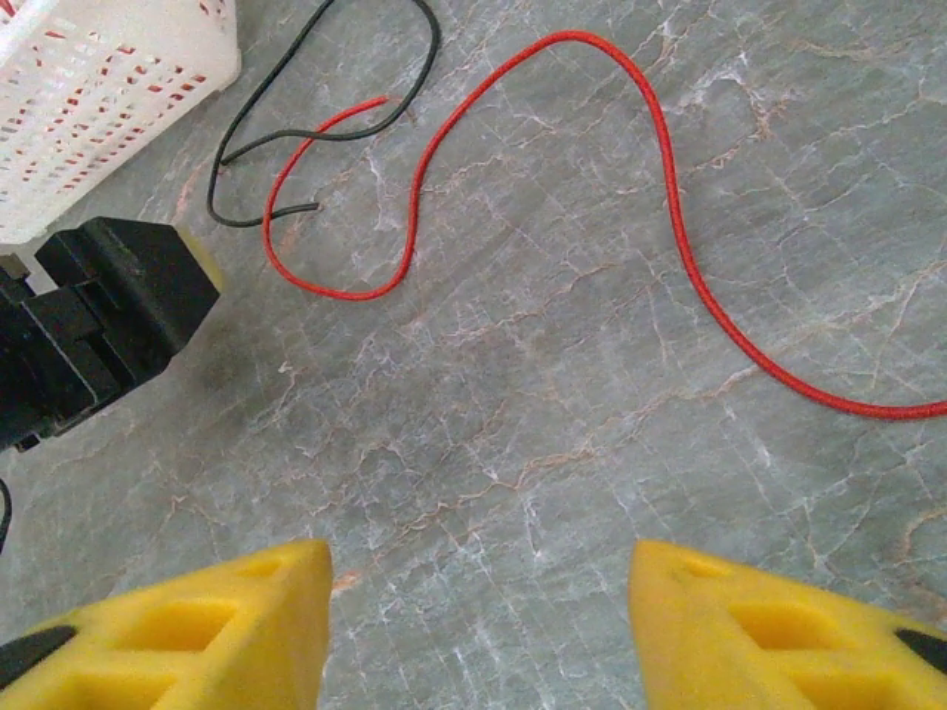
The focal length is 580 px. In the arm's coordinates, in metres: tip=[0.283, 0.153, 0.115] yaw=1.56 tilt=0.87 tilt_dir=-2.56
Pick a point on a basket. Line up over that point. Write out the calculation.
Basket: at (99, 74)
Where the gripper would land: (663, 529)
Error right in the image ~ -0.256 m
Error up in the image ~ 0.225 m
Image right, in the arm's axes = (cos(yaw), sin(yaw)) = (cos(1.56), sin(1.56)) = (0.011, 1.000)
Image up, in the arm's axes = (-sin(yaw), cos(yaw)) = (-1.000, 0.011)
Move = error right * image right + error up * image up = -0.256 * (0.011, 1.000) + 0.225 * (-1.000, 0.011) = (-0.228, -0.254) m
New position = tip + move = (0.283, 0.153) + (-0.228, -0.254) = (0.055, -0.101) m
Length of the move = sqrt((-0.228)**2 + (-0.254)**2) = 0.341 m
Lined up already (within 0.02 m)? 0.341 >= 0.02, so no
